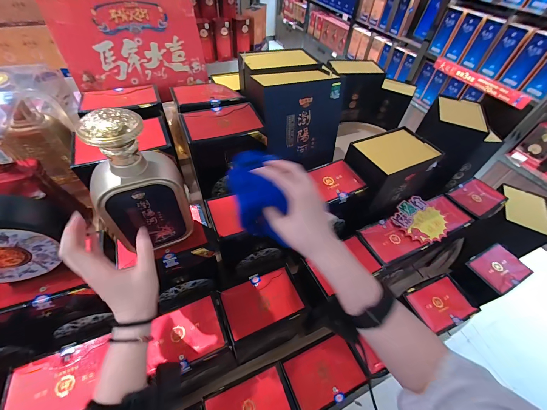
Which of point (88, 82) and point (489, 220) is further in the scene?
point (489, 220)

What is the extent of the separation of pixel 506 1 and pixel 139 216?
2.58m

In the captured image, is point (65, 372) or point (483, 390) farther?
point (65, 372)

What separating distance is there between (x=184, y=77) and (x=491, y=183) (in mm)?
2309

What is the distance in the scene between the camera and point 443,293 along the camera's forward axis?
0.58 meters

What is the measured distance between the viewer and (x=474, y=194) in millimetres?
658

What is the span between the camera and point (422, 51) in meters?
2.12

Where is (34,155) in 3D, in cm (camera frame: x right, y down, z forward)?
(-46.9, -9.8, 47.2)

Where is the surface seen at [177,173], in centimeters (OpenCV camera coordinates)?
(-13.5, -4.5, 33.9)

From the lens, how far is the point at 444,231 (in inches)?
22.64

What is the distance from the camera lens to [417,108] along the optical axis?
2315mm

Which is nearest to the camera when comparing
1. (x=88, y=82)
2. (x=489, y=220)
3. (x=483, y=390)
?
(x=483, y=390)

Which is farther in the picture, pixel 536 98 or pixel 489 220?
pixel 536 98

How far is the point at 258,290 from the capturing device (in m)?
0.46

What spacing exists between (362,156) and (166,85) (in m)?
0.50

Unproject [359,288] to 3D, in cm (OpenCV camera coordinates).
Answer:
(11.1, 10.8, 30.9)

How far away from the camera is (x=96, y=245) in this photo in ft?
1.06

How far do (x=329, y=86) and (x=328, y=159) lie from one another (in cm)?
17.7

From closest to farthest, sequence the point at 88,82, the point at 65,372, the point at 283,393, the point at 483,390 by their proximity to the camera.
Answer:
the point at 483,390 → the point at 65,372 → the point at 283,393 → the point at 88,82

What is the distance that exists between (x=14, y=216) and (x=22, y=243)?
0.110 ft

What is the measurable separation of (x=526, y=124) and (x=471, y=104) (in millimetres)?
1534

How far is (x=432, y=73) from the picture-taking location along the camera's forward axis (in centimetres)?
209.9

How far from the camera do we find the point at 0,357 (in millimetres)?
396
